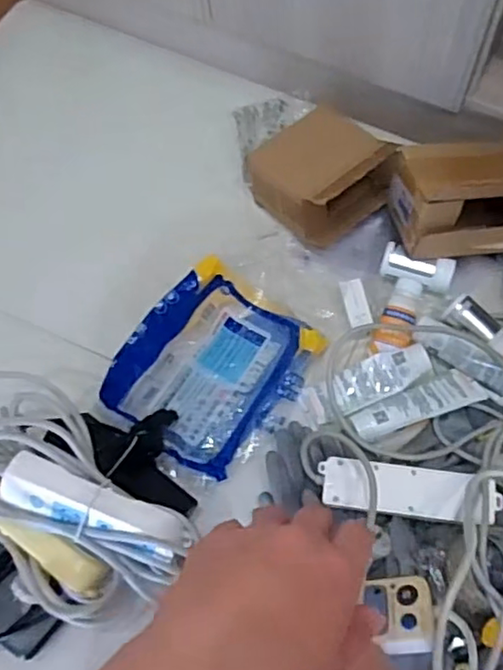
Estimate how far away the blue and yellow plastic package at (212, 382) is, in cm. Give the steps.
Edge pixels: (273, 308), (165, 452)
Physical size ≈ 22.2 cm
Apparent size = √((273 - 165)² + (452 - 308)²) = 180 px
Focal length ≈ 620 px
Depth = focal length × physical size / apparent size = 620 × 22.2 / 180 = 76.5 cm
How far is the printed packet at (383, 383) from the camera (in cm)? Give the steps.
Edge pixels: (335, 397), (428, 354)
Physical size ≈ 12.9 cm
Apparent size = √((428 - 335)² + (397 - 354)²) = 102 px
Depth = focal length × physical size / apparent size = 620 × 12.9 / 102 = 78.4 cm
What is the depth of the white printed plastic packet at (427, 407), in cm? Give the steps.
Edge pixels: (353, 427), (476, 382)
Physical size ≈ 16.1 cm
Apparent size = √((476 - 353)² + (427 - 382)²) = 131 px
Depth = focal length × physical size / apparent size = 620 × 16.1 / 131 = 76.2 cm
